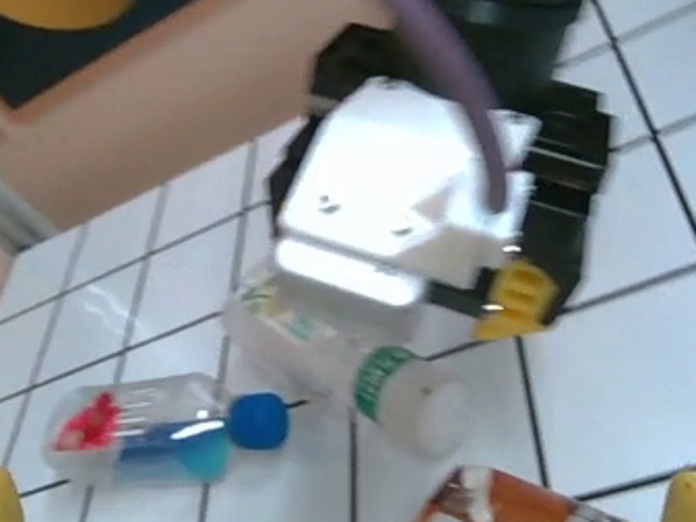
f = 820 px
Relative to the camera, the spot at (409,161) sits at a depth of 21.5 centimetres.
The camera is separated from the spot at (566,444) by 38.0 centimetres.
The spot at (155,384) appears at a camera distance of 48.3 centimetres.
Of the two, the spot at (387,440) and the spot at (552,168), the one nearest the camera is the spot at (552,168).
